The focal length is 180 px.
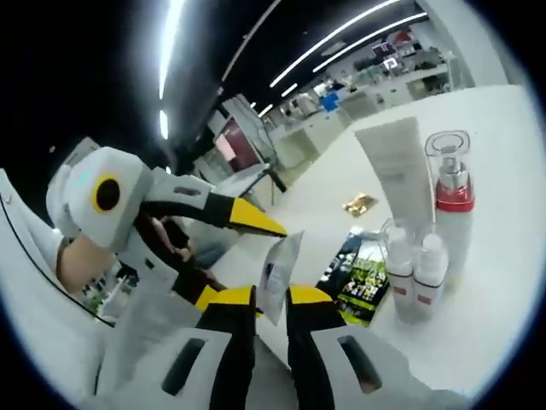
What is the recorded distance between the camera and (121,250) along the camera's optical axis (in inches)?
4.48

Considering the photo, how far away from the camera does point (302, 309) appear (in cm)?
7.5

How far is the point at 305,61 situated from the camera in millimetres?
3631

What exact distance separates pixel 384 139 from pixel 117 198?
0.206 metres

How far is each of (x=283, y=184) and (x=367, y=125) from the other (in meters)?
0.561

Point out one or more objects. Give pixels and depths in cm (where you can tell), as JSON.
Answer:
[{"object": "white tube", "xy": [395, 175], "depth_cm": 12.5}, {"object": "counter", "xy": [503, 282]}, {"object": "gold sachet", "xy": [360, 203], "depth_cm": 36.3}, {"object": "pump bottle", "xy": [453, 213]}, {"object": "green packet", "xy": [363, 275], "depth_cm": 22.1}]

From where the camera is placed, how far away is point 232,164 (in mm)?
909

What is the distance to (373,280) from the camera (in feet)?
0.664

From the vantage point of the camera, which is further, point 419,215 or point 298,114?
point 298,114

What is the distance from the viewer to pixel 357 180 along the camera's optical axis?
1.468 ft

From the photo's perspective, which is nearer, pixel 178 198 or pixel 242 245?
pixel 178 198

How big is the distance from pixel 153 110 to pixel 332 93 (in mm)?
2942

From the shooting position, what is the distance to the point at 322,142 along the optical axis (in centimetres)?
276.3

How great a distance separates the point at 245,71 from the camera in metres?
3.354

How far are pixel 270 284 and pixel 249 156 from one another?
0.657m

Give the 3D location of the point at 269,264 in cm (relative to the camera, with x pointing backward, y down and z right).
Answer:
(-14.0, 4.7, -0.1)

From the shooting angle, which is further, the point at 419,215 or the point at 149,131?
the point at 149,131

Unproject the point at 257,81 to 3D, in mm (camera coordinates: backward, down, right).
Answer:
(-3914, -3239, -340)
